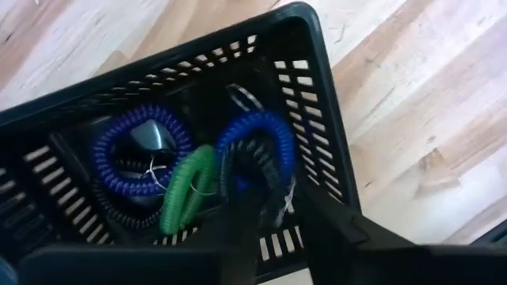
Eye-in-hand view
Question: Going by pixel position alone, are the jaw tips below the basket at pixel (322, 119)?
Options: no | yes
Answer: yes

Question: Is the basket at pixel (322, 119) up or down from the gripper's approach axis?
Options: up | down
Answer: up

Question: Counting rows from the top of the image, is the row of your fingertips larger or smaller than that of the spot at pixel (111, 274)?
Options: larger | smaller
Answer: smaller

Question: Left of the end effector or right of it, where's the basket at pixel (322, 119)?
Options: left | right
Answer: right

